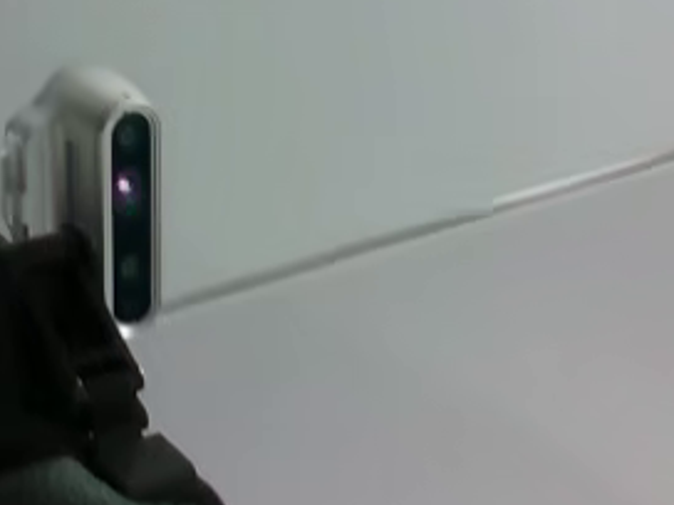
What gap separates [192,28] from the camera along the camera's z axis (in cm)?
71.6

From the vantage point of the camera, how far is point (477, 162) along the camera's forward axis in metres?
0.80

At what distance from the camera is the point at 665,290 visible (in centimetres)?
86.9

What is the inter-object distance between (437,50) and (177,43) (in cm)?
14.0

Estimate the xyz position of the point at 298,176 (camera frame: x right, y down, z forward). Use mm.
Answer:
(-19, -38, 760)

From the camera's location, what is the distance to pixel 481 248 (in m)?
0.81

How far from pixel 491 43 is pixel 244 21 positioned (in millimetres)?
137

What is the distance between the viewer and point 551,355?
33.47 inches

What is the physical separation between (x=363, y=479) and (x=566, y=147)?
0.687ft

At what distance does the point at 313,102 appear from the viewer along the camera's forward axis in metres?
0.75

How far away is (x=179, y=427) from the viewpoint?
77.0cm

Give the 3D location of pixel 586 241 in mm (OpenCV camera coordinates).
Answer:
(135, -7, 839)

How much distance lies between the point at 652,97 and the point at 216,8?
25.7 cm

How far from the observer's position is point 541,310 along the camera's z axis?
83.9cm

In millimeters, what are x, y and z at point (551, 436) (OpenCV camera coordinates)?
(119, 103, 864)

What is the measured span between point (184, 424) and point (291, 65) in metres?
0.19

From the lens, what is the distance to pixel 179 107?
72.5 cm

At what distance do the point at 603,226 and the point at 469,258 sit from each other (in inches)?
3.22
